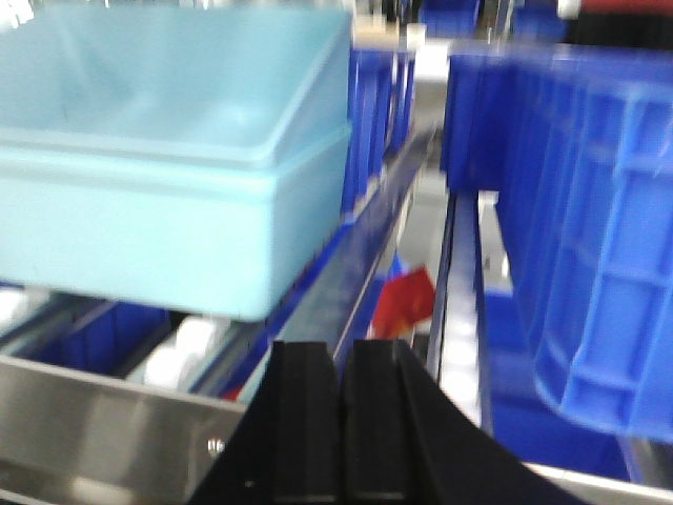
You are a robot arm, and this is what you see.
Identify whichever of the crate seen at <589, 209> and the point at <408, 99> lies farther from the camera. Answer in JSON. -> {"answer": "point at <408, 99>"}
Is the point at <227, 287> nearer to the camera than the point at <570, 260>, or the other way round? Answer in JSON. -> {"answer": "point at <570, 260>"}
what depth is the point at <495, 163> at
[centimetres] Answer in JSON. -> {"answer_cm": 66.0}
